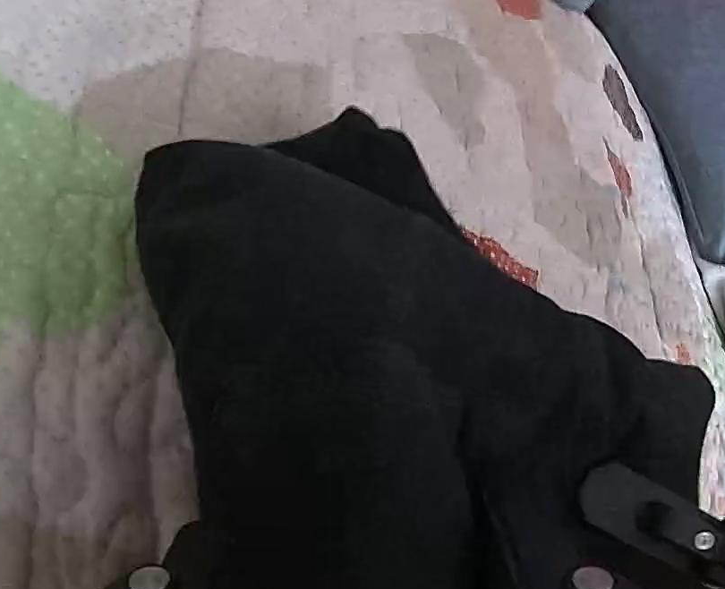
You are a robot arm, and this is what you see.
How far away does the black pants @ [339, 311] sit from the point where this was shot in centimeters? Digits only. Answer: 11
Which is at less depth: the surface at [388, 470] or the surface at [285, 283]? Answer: surface at [388, 470]
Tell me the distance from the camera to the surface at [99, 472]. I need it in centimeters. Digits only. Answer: 11
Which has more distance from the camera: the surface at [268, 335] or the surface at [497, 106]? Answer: surface at [497, 106]
